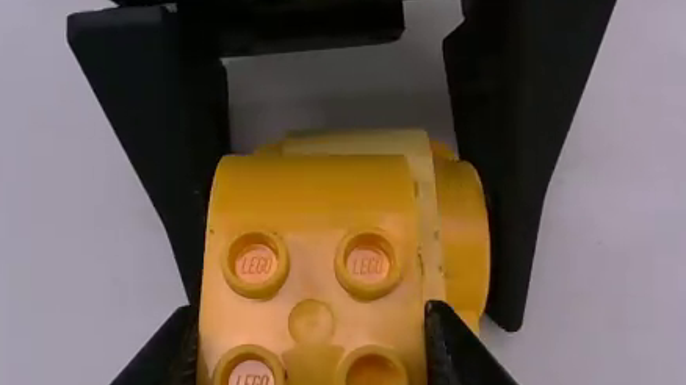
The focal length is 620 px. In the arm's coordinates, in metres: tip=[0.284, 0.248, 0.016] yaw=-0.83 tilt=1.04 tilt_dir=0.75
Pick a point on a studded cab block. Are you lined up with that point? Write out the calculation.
Studded cab block: at (312, 323)
Going straight down, the gripper lands at: (310, 338)
Gap right in the image ≈ 0.001 m
Gap up in the image ≈ -0.001 m
Image right, in the arm's axes = (cos(yaw), sin(yaw)) = (cos(-0.83), sin(-0.83)) = (0.675, -0.738)
Image up, in the arm's axes = (-sin(yaw), cos(yaw)) = (0.738, 0.675)
Move = gap right · image right + gap up · image up = 0.001 · (0.675, -0.738) + (-0.001) · (0.738, 0.675) = (0.000, -0.001) m
New position = tip + move = (0.284, 0.248) + (0.000, -0.001) = (0.284, 0.247) m
Distance to move = √(0.000² + (-0.001)²) = 0.001 m
Lined up (within 0.02 m)? 0.001 < 0.02, so yes
